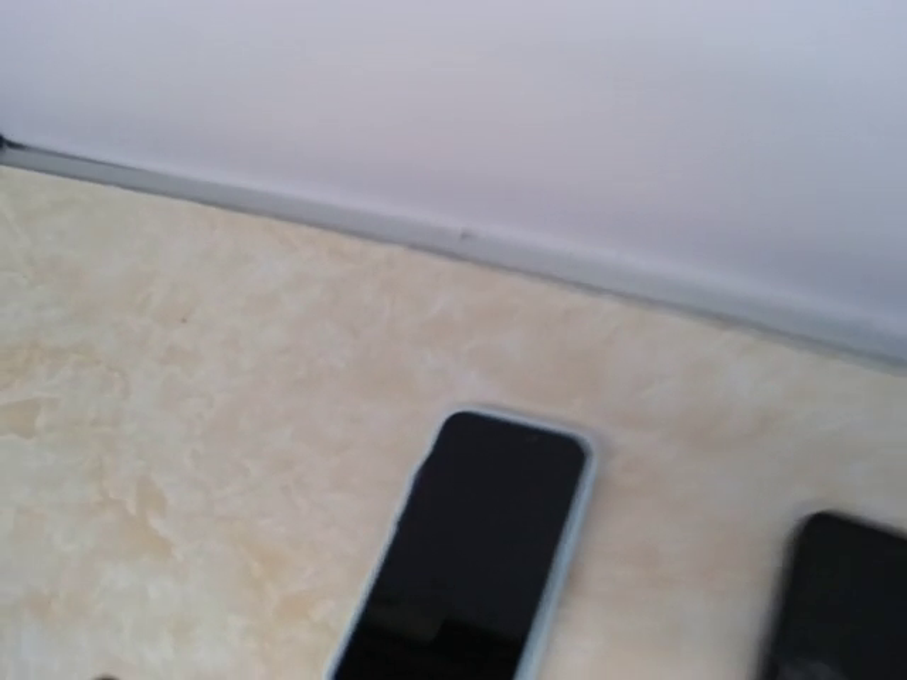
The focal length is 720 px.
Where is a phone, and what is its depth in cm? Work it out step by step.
Pixel: (468, 580)
Endpoints: (391, 535), (558, 590)
Size in pixels = √((558 - 391)² + (590 - 535)²) = 176 px
Physical size ≈ 7.3 cm
Distance = focal length · physical size / size in pixels = 720 · 7.3 / 176 = 29.9 cm
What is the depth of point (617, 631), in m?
0.277
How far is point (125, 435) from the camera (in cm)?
36.1
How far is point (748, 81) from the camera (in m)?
0.313
